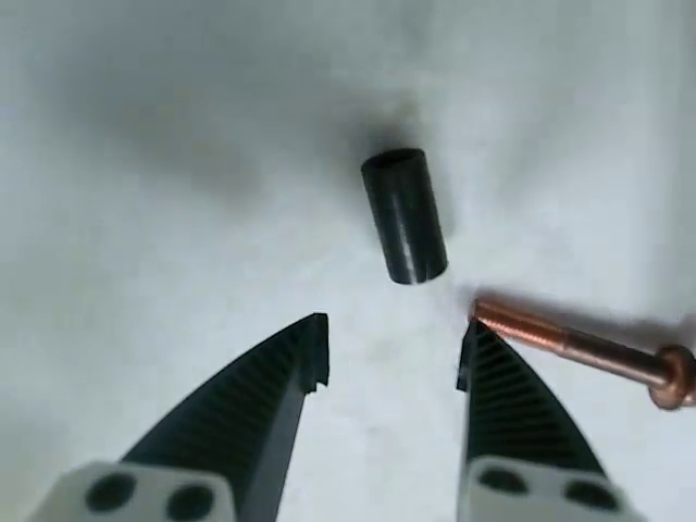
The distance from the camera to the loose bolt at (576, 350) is 0.151 metres.
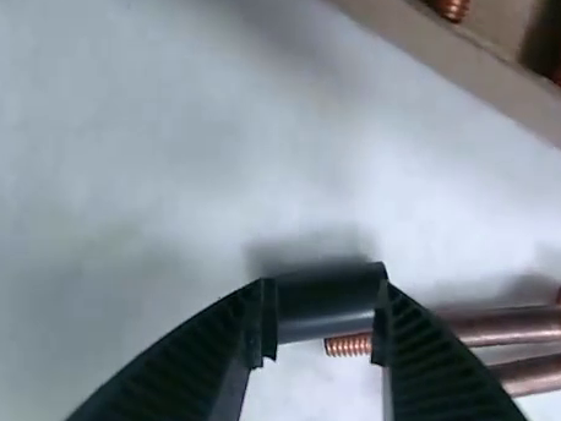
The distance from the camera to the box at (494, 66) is 0.102 metres.
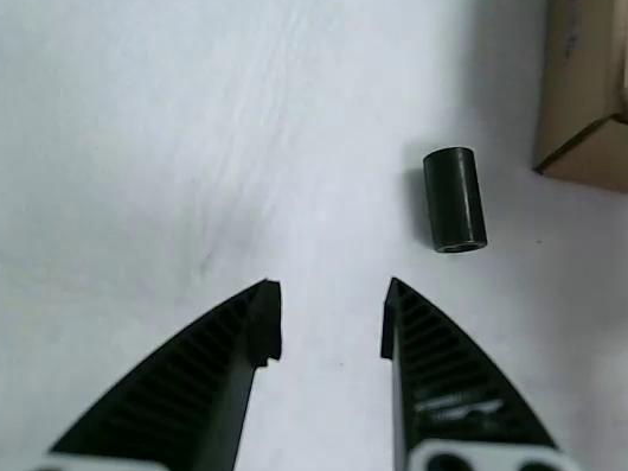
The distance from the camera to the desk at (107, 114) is 0.210 metres.
